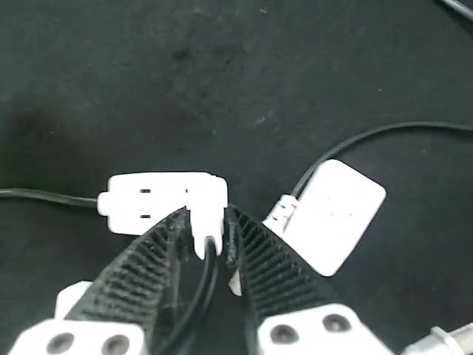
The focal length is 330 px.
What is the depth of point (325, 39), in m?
0.184
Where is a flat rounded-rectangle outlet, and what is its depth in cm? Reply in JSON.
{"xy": [337, 216], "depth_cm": 15.5}
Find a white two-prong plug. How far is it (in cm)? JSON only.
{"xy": [206, 231], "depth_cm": 12.9}
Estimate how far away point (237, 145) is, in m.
0.179
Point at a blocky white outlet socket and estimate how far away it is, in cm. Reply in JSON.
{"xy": [151, 202], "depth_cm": 15.2}
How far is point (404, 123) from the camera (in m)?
0.178
